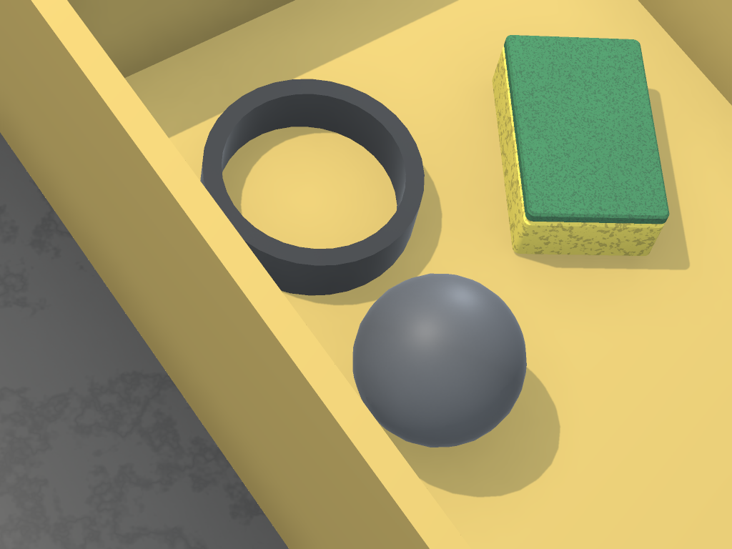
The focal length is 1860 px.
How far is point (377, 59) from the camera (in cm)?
82.6
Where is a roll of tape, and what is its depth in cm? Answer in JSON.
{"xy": [345, 121], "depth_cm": 79.3}
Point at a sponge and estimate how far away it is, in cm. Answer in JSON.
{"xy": [578, 146], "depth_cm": 77.6}
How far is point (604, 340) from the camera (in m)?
0.768
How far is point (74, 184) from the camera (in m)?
0.726
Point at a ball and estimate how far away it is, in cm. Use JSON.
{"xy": [439, 360], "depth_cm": 68.1}
